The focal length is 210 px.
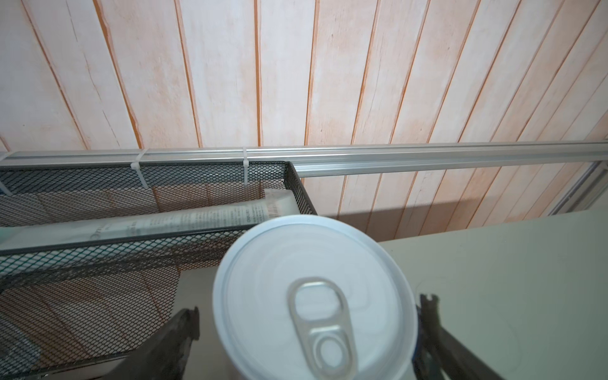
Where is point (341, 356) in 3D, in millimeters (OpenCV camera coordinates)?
(13, 46, 65)

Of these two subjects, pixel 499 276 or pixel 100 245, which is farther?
pixel 499 276

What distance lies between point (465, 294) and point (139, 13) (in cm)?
35.0

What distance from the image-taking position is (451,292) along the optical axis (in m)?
0.16

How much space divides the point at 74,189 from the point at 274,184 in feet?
0.65

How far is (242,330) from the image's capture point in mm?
67

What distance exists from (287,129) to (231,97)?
77mm

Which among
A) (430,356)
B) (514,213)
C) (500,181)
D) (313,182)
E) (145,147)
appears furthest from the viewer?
(514,213)

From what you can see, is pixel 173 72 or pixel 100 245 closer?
pixel 100 245

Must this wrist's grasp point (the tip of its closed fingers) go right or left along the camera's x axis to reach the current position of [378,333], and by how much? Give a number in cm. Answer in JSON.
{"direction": "right", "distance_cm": 2.8}

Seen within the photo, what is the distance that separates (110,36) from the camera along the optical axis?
0.20m

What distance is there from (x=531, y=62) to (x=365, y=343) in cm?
48.6

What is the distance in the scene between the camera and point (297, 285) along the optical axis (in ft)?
0.27

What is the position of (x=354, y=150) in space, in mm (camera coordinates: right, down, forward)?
(79, -58, 298)

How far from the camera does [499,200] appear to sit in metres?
0.49

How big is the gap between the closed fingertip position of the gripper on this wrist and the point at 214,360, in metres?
0.06

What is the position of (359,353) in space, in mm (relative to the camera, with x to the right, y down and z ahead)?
(19, 46, 67)

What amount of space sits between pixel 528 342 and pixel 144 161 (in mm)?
331

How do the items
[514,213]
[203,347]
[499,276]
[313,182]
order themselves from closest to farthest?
[203,347], [499,276], [313,182], [514,213]

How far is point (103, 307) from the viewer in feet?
1.15

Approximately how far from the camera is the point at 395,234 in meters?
0.46

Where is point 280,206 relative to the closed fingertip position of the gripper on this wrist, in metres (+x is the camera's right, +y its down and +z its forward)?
(-0.015, -0.042, 0.101)

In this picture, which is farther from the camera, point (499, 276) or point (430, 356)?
point (499, 276)

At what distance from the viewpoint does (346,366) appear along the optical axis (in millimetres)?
63

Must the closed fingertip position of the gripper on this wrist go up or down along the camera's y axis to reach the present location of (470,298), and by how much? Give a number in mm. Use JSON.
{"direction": "down", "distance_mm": 19}

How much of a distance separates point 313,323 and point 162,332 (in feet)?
0.18

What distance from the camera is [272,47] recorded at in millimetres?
236
